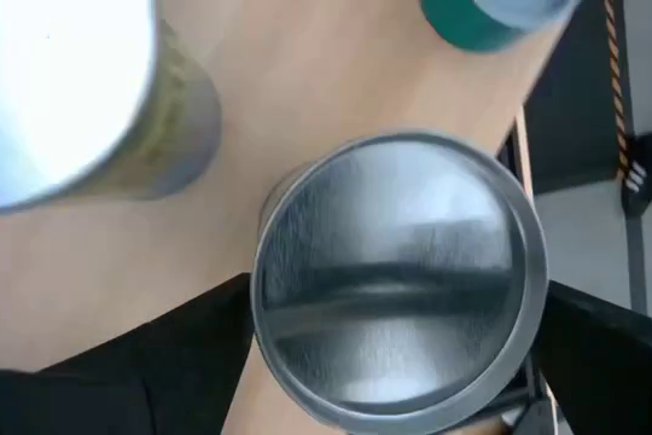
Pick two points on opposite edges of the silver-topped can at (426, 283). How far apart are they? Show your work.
Actual size ≈ 6.8 cm
Edge pixels: (251, 283), (547, 283)
Apparent size = 547 - 251 = 296 px
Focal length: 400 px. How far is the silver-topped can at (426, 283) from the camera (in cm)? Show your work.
Distance from the camera = focal length · actual size / apparent size = 400 · 6.8 / 296 = 9.2 cm
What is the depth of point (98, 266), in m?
0.161
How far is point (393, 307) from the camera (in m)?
0.091
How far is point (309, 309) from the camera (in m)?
0.087
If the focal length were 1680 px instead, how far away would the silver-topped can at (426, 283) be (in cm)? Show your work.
Distance from the camera = focal length · actual size / apparent size = 1680 · 6.8 / 296 = 38.6 cm
